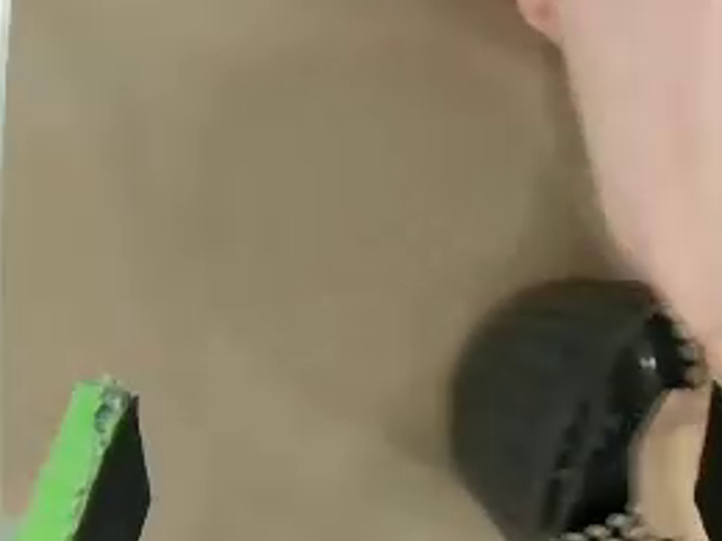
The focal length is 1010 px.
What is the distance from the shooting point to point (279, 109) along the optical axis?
2.217ft

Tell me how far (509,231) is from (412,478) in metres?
0.20

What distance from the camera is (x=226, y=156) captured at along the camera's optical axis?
2.198 ft

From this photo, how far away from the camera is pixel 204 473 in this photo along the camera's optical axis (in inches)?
27.55

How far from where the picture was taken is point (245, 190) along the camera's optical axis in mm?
678

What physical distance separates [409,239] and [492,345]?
9.6cm

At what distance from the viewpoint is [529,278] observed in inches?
29.50

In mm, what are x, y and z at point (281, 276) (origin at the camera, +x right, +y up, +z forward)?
(-55, -4, 694)

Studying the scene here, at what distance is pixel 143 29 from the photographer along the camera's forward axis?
2.101ft

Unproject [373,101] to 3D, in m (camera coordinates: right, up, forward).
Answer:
(0.009, 0.118, 0.694)

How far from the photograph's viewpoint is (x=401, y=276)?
720 millimetres

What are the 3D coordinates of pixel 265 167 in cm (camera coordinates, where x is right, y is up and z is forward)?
(-6.6, 6.9, 67.9)

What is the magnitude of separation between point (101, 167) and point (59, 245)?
59mm

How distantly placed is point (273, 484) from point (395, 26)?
34.0 cm

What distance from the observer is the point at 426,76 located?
70.2cm

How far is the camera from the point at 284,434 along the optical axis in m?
0.71
